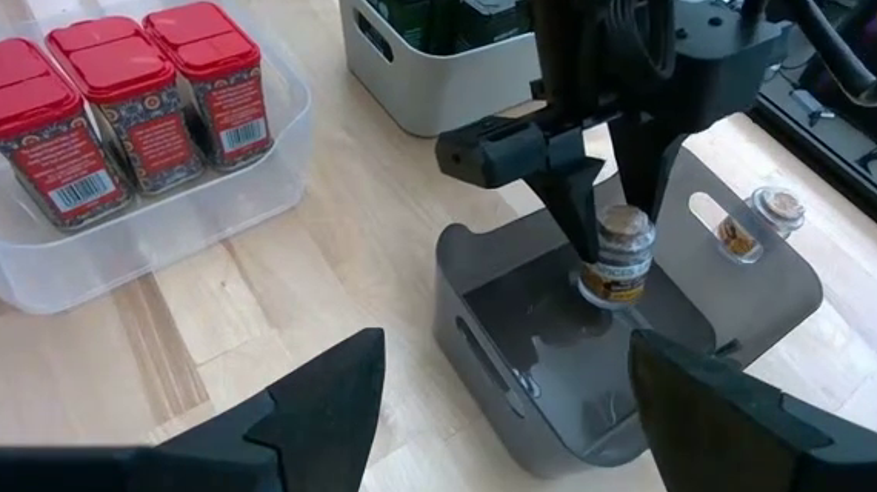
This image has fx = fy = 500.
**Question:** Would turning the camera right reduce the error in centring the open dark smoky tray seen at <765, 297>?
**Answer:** Yes

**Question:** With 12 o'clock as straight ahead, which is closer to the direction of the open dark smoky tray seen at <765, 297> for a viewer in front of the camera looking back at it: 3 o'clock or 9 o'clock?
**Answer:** 9 o'clock

